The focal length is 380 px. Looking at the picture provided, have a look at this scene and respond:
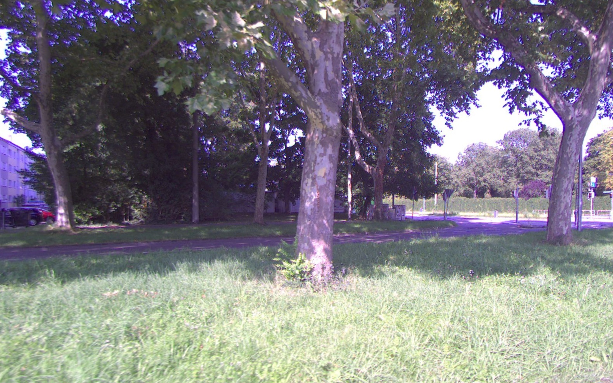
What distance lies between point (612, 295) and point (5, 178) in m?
89.4

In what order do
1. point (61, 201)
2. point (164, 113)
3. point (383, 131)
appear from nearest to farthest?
1. point (61, 201)
2. point (164, 113)
3. point (383, 131)

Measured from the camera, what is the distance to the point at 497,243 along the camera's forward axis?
35.4ft

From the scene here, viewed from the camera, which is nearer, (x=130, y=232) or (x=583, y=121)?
(x=583, y=121)

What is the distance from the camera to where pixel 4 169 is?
72.2 meters

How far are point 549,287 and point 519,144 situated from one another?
76.5 meters

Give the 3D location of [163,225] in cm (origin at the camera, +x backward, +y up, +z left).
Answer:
(-2138, -183, 782)

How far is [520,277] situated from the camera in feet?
17.4

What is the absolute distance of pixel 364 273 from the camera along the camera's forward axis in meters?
6.71

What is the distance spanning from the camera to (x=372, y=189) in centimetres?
2918

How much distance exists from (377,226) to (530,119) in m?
11.7

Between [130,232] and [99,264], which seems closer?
[99,264]

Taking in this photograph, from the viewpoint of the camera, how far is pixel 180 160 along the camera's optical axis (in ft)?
92.0

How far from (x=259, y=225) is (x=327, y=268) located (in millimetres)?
16730

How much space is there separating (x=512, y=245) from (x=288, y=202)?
36777 mm

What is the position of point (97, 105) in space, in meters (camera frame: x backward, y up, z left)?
(-18.73, 3.90, 9.83)

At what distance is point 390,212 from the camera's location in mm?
35813

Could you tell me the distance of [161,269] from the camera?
269 inches

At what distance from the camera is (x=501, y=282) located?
5.63 meters

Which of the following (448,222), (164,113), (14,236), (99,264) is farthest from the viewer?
(448,222)

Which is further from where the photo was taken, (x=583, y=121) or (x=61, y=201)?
(x=61, y=201)

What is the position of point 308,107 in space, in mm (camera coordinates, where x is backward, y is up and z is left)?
(-5717, 1190, -38)

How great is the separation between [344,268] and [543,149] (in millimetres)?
74381
